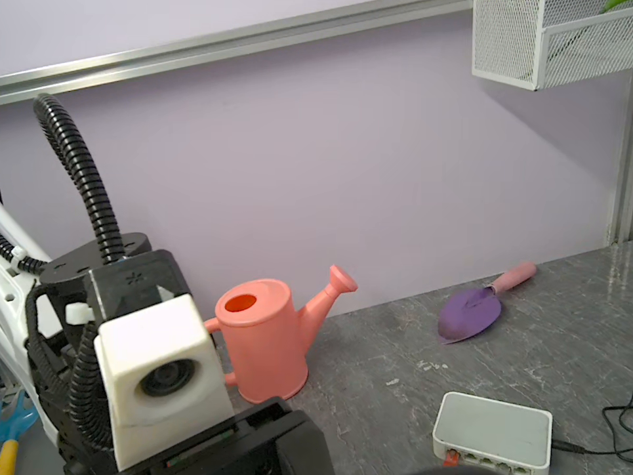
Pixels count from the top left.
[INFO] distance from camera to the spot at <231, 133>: 24.0 in
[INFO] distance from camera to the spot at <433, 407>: 19.6 in
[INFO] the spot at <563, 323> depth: 23.1 in
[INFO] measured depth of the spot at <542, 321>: 23.5 in
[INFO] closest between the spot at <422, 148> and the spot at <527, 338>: the spot at <527, 338>
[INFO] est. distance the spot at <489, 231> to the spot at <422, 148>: 7.4 in
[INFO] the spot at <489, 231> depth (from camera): 29.3 in
